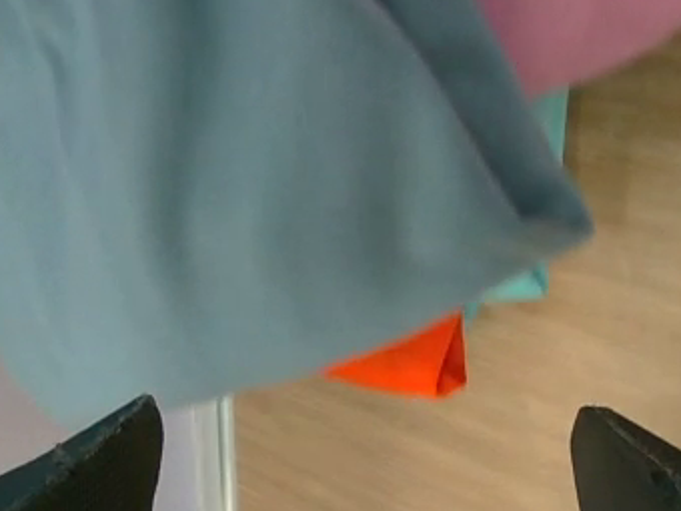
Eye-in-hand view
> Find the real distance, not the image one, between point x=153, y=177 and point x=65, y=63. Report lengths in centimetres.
around 3.5cm
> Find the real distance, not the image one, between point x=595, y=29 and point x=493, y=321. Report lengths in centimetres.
around 11.7cm
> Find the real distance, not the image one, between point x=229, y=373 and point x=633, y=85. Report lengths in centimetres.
around 13.7cm
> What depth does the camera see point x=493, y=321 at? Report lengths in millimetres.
around 265mm
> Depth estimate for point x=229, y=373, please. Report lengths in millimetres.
around 218mm
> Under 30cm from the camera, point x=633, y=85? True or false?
true
